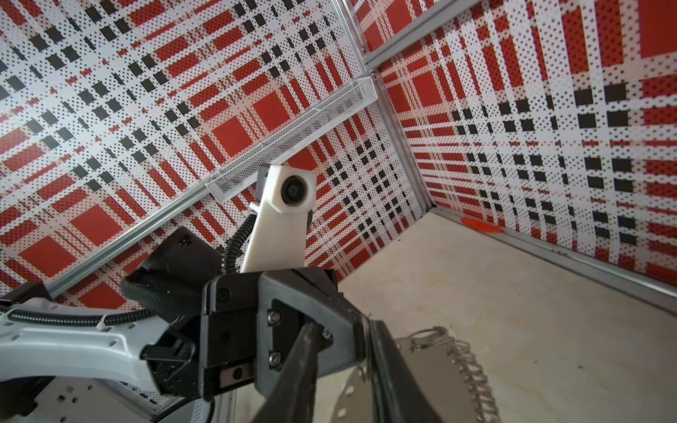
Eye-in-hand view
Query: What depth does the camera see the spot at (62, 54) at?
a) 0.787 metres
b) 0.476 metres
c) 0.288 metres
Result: b
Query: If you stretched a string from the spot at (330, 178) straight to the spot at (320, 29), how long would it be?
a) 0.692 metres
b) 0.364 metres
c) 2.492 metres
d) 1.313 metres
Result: b
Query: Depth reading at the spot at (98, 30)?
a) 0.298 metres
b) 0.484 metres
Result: b
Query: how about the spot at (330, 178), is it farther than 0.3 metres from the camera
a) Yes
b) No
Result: a
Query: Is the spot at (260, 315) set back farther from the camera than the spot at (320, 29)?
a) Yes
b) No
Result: b
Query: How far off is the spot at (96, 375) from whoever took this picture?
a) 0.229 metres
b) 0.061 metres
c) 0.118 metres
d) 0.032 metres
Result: a
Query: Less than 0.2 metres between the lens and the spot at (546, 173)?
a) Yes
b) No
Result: b
